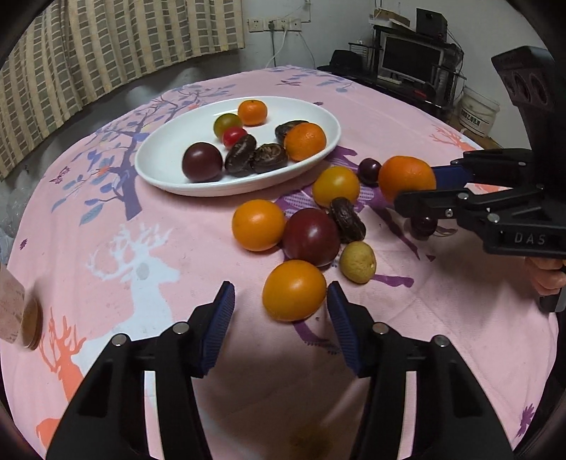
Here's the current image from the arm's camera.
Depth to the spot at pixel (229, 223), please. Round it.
18 centimeters

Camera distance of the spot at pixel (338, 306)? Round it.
10 centimeters

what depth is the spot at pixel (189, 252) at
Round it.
16 centimeters

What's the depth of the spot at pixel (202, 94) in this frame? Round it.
44 centimeters

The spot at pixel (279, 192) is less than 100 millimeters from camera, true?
no

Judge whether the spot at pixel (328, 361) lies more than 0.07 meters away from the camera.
yes

